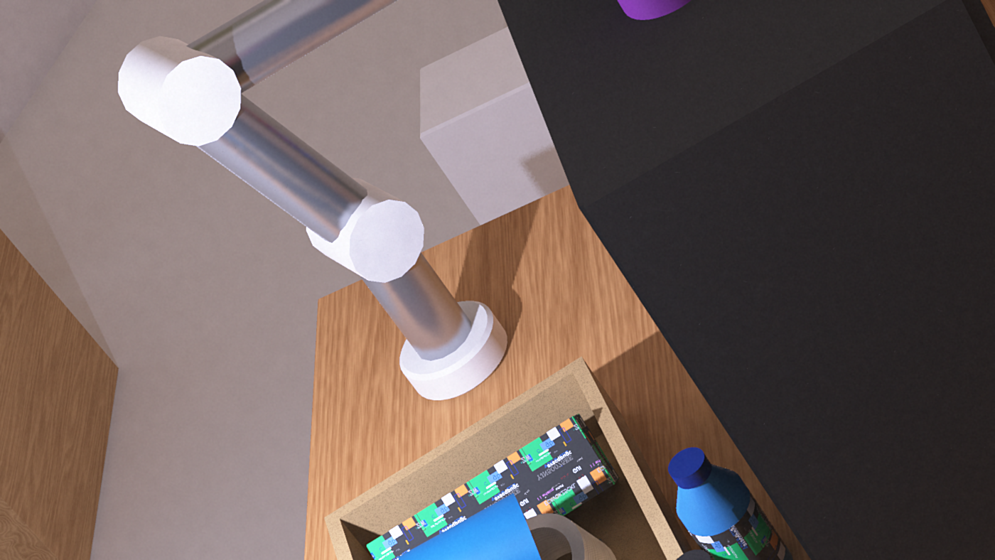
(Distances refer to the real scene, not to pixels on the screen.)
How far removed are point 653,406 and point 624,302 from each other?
0.508ft

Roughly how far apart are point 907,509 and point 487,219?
1749 millimetres

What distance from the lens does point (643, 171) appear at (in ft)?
5.089

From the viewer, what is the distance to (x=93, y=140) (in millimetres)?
4578

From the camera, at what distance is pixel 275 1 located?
2099 mm

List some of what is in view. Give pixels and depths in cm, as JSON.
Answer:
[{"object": "box", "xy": [526, 474], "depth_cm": 202.2}]

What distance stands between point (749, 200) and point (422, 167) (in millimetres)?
2377

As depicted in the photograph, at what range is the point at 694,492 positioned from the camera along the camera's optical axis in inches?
73.03

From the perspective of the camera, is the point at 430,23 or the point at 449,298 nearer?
the point at 449,298

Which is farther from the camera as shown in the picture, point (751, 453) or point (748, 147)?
point (751, 453)

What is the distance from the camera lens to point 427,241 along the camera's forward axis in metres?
3.771

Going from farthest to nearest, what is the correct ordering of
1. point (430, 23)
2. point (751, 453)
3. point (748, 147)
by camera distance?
point (430, 23) > point (751, 453) > point (748, 147)

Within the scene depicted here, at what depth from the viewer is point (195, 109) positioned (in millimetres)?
2056

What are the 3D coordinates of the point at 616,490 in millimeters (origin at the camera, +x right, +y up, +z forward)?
(99, -175, 2077)

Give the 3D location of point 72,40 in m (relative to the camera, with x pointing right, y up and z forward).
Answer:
(-0.843, 0.474, 4.940)

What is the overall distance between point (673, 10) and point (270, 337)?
7.209 feet

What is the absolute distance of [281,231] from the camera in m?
4.007

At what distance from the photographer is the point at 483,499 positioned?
2025 millimetres
